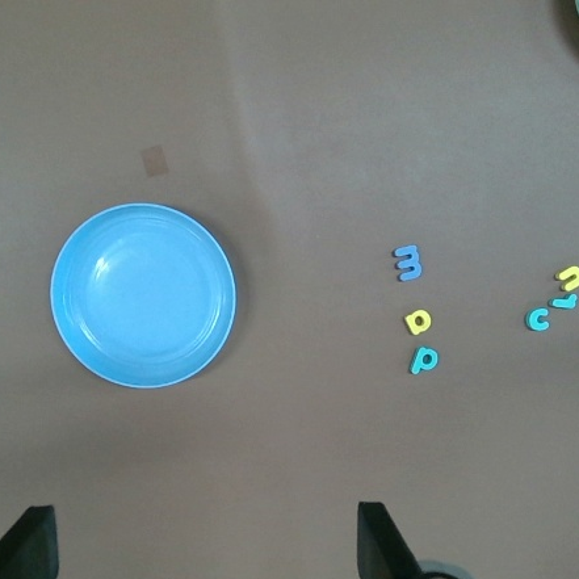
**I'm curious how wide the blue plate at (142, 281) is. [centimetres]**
19.8 centimetres.

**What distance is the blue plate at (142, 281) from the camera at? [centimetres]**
56.0 centimetres.

